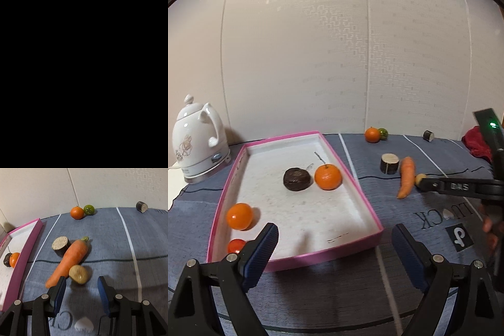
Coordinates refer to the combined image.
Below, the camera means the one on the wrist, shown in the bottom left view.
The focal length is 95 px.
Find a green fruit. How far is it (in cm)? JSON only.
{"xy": [89, 209], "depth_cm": 24.5}
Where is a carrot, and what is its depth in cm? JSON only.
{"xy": [70, 260], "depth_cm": 14.1}
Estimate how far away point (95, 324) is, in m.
0.092
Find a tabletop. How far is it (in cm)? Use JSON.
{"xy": [153, 238], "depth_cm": 15.3}
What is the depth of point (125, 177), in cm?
18.4
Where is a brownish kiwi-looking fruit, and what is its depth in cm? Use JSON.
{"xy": [79, 274], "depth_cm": 12.3}
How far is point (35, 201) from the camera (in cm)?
28.3
